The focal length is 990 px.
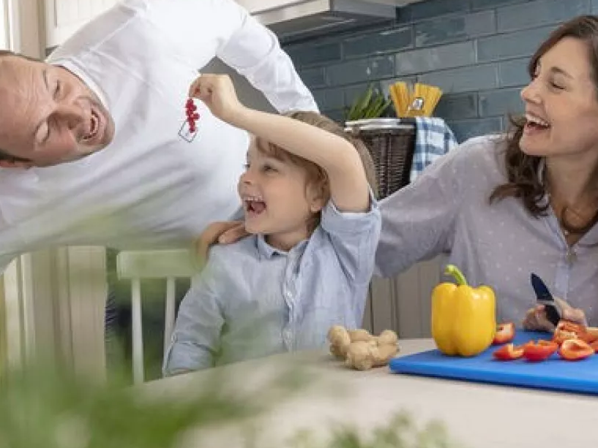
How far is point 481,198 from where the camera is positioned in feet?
6.54

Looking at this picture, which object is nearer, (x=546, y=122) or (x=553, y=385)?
(x=553, y=385)

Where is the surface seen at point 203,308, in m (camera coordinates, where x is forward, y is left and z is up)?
(1.84, 0.18, -0.15)

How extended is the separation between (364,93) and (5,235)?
211 cm

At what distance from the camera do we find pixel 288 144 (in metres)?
1.83

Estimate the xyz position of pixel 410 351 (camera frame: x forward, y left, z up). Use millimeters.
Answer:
(1501, -167, -191)

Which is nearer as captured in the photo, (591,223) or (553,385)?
(553,385)

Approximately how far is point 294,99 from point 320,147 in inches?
37.3

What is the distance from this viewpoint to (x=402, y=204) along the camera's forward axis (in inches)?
82.1

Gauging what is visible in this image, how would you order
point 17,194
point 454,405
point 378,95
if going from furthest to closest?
1. point 378,95
2. point 17,194
3. point 454,405

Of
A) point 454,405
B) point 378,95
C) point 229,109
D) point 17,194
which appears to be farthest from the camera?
point 378,95

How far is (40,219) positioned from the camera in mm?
240

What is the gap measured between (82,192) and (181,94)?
36cm

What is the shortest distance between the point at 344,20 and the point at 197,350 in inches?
91.5

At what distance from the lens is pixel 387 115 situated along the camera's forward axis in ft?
11.7

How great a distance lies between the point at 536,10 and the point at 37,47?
2.39 metres

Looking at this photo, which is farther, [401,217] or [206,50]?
[206,50]

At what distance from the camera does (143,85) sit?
2.52 m

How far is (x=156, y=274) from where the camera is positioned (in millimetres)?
304

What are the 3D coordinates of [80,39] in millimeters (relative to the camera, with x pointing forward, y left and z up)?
(2617, 583, 492)

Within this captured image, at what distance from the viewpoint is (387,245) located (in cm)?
208

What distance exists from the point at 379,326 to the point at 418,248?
1.18 metres

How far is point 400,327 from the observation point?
3.15 meters
